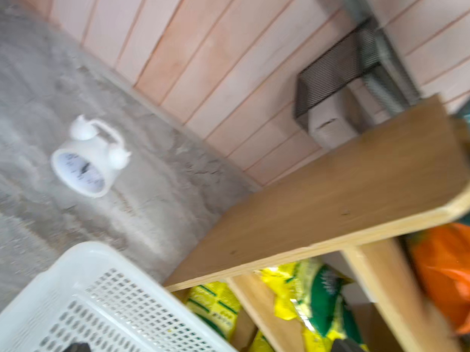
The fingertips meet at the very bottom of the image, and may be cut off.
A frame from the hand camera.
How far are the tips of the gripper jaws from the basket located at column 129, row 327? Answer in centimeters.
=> Around 32.5 centimeters to the basket located at column 129, row 327.
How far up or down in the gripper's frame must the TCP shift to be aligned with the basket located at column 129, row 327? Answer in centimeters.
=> Go 23.1 centimeters down.
